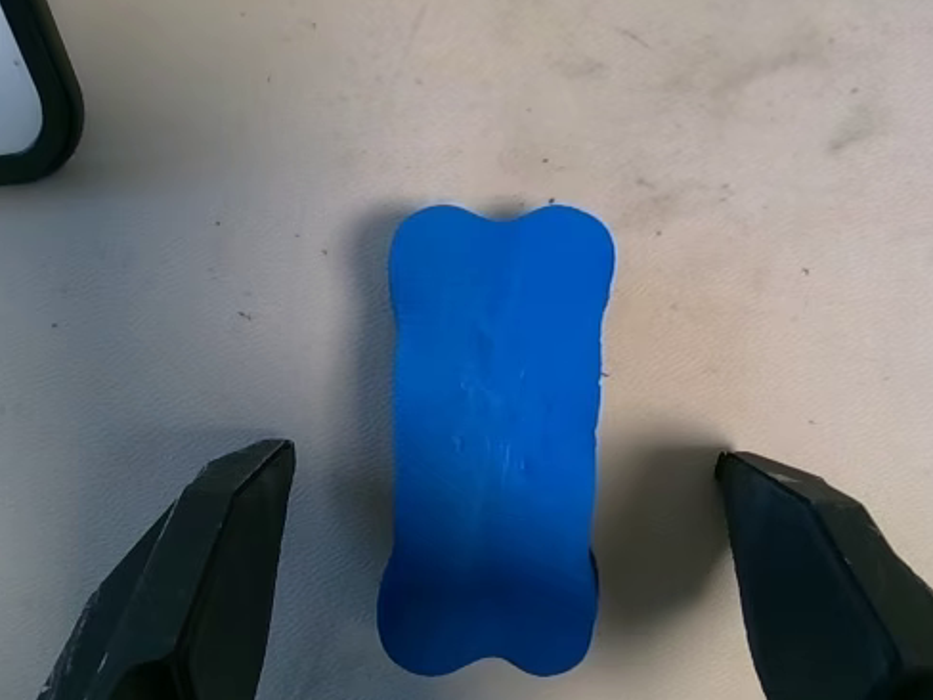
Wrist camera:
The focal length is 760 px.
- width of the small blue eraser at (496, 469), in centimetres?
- 2.8 centimetres
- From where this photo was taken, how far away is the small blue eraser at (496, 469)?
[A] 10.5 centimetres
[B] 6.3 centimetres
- A
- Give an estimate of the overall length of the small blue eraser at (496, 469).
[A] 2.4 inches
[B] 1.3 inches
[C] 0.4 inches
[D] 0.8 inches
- A
